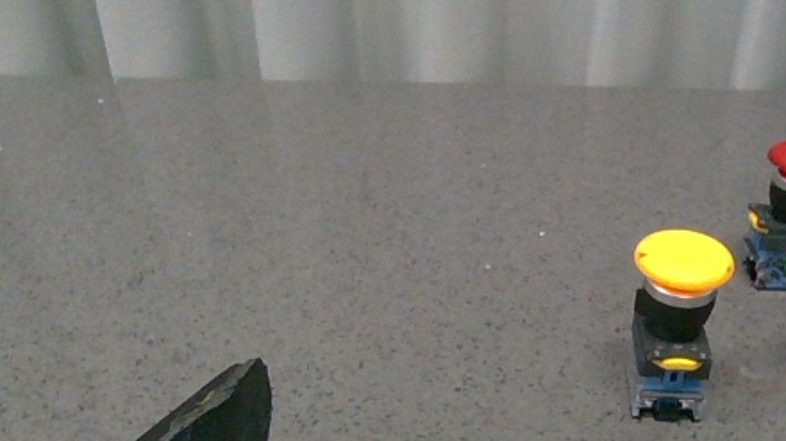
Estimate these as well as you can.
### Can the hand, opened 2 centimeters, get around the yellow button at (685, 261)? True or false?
False

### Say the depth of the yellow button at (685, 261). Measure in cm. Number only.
27.7

